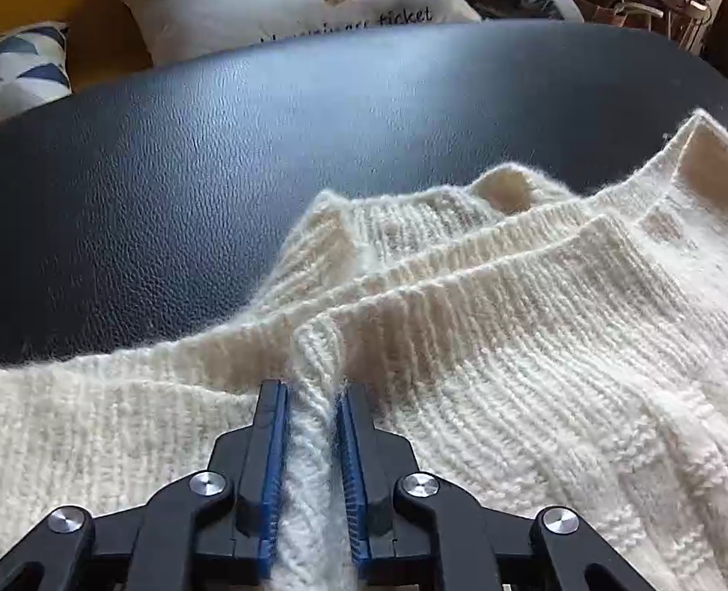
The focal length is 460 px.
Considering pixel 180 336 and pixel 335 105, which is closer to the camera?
pixel 180 336

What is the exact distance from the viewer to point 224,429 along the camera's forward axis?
111 millimetres

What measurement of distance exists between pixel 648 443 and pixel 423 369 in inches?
2.81

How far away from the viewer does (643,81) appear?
1.135 ft

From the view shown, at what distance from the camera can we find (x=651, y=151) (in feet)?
0.887

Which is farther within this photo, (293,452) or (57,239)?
(57,239)

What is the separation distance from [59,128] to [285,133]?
0.441 feet

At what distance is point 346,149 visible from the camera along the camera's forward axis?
21.8 cm

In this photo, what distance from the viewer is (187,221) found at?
180mm

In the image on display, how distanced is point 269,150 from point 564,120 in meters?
0.194

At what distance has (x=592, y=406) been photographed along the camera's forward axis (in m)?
0.117

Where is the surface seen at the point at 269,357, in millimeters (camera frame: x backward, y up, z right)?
(-126, -17, -26)

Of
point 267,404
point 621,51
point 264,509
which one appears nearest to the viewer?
point 264,509

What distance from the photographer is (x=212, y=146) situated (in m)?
0.207

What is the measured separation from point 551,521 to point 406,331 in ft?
0.233

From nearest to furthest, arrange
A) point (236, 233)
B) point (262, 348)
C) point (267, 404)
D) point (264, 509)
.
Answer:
point (264, 509) < point (267, 404) < point (262, 348) < point (236, 233)

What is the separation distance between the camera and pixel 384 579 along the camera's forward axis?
6.6 centimetres

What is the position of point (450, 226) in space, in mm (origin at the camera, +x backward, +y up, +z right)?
(-165, 25, 32)

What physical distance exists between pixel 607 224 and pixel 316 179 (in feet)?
0.416

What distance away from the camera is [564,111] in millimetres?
275

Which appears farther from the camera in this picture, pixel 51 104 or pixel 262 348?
pixel 51 104

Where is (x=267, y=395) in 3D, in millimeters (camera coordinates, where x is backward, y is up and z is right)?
(-107, -24, -23)

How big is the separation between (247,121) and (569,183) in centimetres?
17.7
